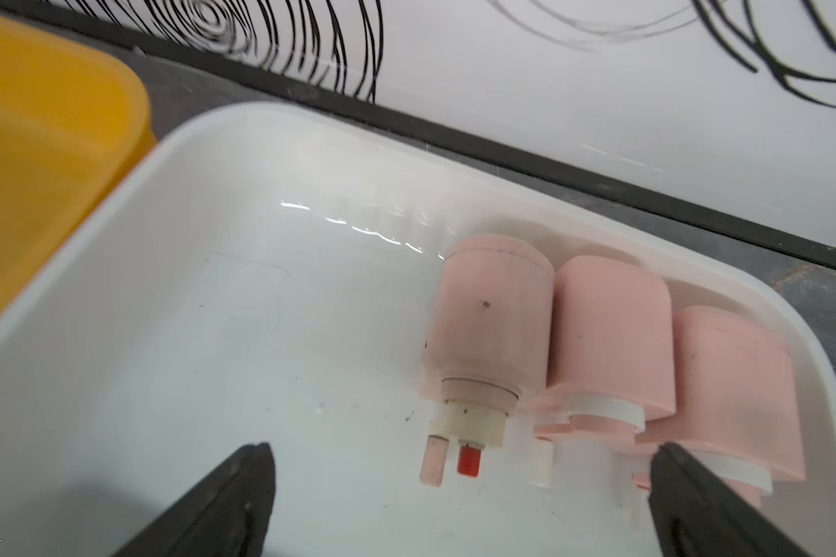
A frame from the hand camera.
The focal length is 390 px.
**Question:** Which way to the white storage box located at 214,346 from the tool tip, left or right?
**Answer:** left

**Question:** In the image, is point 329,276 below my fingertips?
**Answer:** no

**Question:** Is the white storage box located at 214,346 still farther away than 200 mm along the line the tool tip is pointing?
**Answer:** no

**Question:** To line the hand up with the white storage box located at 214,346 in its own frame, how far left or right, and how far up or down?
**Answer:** left by 139 mm, then down by 60 mm

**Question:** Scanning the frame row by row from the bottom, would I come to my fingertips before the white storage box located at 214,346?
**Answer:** yes

